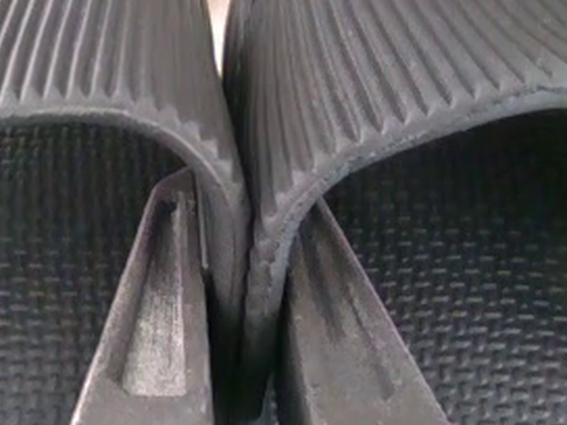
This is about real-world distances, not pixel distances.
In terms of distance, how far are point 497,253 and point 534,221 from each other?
0.010 meters

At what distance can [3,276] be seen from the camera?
0.396 feet

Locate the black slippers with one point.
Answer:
(1, 80)

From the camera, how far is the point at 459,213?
14.0 centimetres

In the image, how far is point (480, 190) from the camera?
0.466 feet

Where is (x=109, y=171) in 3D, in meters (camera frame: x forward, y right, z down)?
(0.127, -0.033, -0.008)

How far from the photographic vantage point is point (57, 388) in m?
0.112

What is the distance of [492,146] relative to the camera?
5.68 inches

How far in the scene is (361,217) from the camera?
13.3 centimetres

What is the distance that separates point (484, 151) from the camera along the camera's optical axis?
144 mm

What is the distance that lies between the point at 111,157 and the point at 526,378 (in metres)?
0.085

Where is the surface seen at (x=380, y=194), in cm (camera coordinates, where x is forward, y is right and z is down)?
(13.6, 1.8, -0.3)

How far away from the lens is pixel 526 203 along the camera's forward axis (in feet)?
0.470
